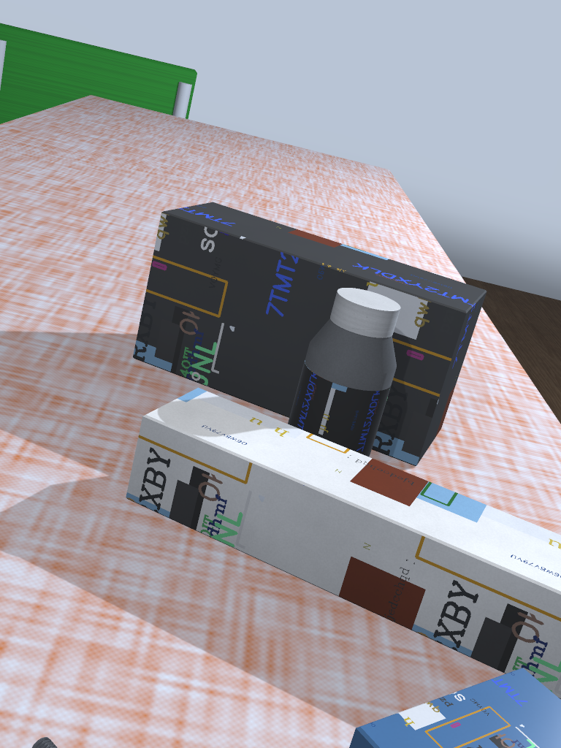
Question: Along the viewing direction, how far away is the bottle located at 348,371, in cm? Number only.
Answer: 41.4

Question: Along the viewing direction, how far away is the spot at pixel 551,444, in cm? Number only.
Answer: 56.7

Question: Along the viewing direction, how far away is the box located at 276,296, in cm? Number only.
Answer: 49.0

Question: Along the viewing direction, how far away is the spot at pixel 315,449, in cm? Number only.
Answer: 37.9

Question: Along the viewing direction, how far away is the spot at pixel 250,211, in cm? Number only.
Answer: 102.0

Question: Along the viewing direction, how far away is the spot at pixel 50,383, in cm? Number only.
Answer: 47.4

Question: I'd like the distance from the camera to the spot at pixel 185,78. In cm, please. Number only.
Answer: 195.0

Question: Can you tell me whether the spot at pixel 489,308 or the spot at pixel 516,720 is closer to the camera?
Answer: spot at pixel 516,720

